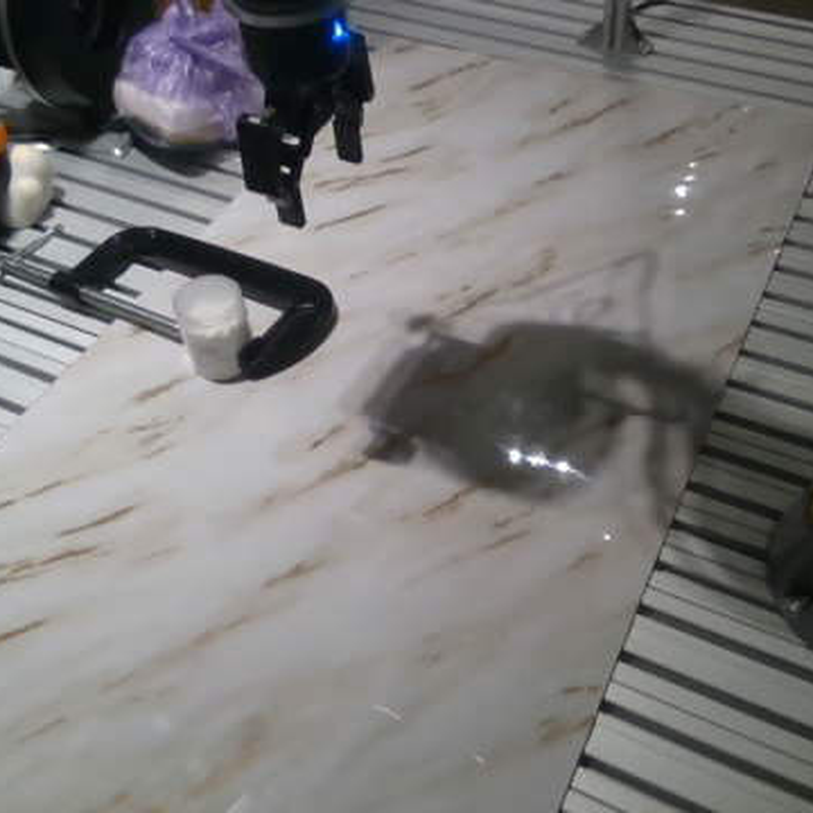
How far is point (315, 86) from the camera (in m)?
0.76
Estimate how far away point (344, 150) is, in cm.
85.5
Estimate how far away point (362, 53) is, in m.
0.80
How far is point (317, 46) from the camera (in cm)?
70.8
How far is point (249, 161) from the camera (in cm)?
74.2
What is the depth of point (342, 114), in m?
0.83
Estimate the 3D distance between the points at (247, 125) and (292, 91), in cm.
4.2
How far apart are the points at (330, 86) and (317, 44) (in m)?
0.06
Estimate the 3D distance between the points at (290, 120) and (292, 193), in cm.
5.7
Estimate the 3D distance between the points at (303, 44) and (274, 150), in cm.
7.5
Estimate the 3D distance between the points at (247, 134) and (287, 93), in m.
0.04
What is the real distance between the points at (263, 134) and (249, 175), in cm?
4.0
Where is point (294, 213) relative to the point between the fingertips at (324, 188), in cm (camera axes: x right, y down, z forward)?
-1.7, 2.7, -4.0
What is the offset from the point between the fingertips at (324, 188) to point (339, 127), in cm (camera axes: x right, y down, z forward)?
1.2, -5.0, 0.5
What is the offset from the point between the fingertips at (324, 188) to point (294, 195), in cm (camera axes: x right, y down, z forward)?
-1.5, 1.7, -5.5
